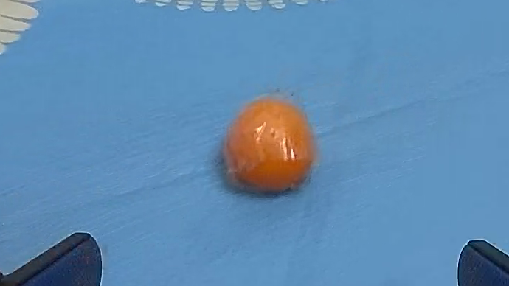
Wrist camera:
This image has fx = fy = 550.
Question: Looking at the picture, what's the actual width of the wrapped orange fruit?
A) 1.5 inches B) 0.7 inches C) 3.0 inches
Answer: A

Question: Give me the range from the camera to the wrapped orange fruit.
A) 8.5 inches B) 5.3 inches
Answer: A

